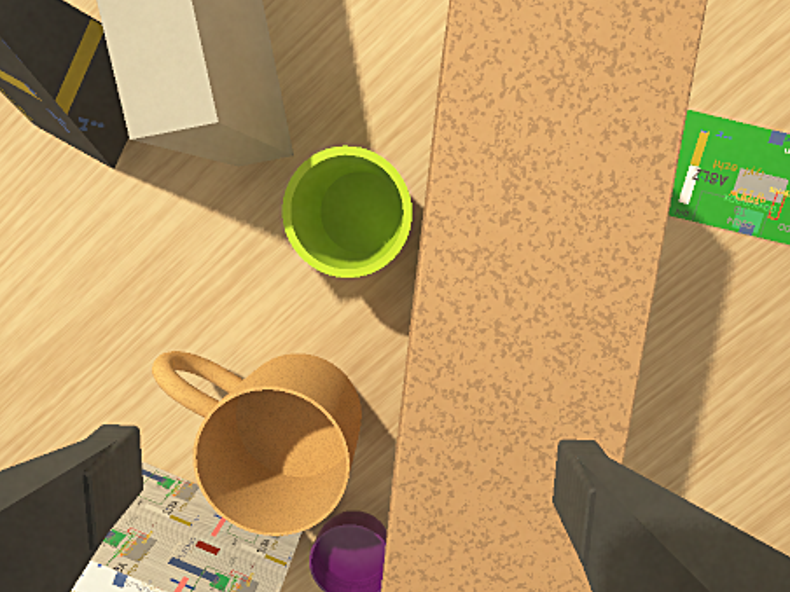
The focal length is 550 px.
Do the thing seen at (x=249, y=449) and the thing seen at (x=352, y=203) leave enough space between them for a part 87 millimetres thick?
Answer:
No
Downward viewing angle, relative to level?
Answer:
81°
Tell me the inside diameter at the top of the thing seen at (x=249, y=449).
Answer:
70 millimetres
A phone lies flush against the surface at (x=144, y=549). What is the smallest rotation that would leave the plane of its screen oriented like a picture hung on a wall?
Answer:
0°
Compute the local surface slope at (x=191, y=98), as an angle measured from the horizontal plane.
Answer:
0°
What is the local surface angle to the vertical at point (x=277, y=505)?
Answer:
1°
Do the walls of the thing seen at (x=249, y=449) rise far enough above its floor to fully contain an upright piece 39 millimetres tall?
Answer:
Yes
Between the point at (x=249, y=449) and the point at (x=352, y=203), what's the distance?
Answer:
150 millimetres
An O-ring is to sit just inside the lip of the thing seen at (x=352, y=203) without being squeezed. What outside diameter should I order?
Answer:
49 millimetres
